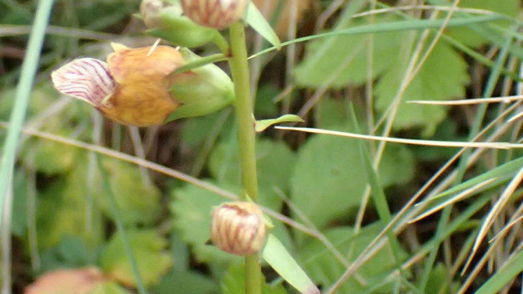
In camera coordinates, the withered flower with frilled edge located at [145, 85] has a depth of 11.4 in.
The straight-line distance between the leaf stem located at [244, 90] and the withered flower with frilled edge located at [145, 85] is 0.8 in.
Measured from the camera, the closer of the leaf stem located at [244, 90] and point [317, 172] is the leaf stem located at [244, 90].
